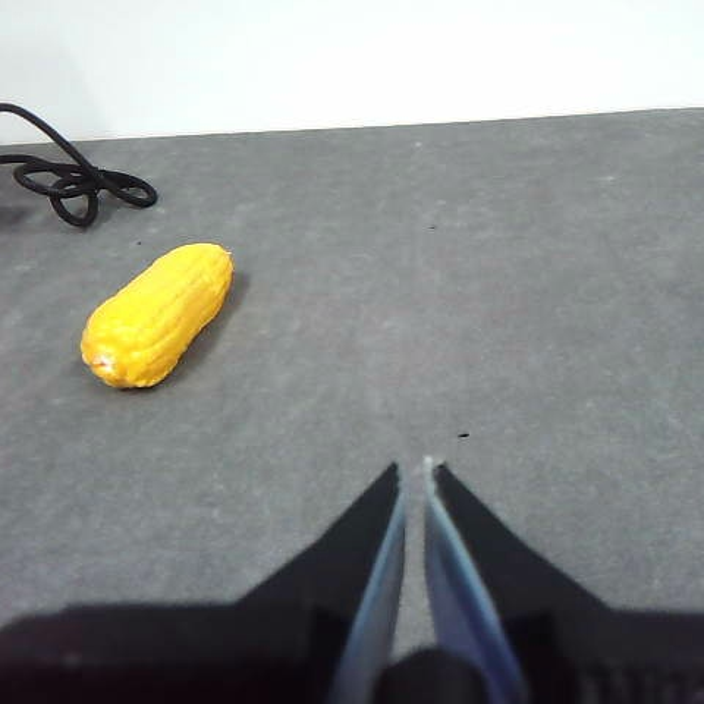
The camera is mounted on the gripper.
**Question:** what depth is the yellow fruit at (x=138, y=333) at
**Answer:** approximately 13.1 inches

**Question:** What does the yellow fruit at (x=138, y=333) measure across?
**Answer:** approximately 1.8 inches

